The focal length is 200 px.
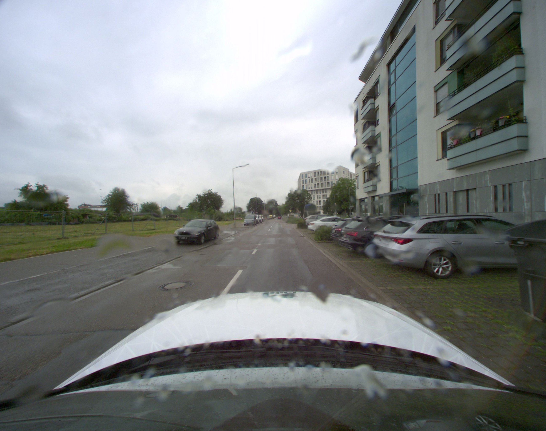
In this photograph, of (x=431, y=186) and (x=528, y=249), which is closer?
(x=528, y=249)

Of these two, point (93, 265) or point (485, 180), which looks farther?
point (485, 180)

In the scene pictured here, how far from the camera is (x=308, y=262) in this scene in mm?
6553

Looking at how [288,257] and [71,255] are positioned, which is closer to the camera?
[288,257]

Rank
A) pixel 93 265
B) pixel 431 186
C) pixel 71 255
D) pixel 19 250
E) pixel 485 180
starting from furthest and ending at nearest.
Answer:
pixel 431 186 > pixel 485 180 > pixel 19 250 > pixel 71 255 > pixel 93 265

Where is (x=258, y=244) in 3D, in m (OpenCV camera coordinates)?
(-1.05, 1.64, 11.43)

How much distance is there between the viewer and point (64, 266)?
6.38 metres

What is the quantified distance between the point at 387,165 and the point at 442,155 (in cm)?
634

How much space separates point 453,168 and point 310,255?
1000 cm

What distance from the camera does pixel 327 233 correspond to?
12.2 meters

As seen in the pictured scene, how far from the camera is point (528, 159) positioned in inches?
322

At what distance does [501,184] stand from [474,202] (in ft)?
5.27

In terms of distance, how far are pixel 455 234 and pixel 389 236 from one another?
1386 mm

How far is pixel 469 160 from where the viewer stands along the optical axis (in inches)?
404

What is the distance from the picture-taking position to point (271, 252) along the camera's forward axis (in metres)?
8.70

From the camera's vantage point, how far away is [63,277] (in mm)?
5341

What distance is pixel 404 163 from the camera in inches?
643

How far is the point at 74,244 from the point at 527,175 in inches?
832

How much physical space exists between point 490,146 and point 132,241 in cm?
1909

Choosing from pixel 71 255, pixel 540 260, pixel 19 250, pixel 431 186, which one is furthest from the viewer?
pixel 431 186

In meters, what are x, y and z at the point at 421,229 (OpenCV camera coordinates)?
(3.60, 0.37, 5.07)

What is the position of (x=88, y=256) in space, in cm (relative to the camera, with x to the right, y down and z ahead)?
(-718, 158, 778)

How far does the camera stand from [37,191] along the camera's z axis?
4098 cm
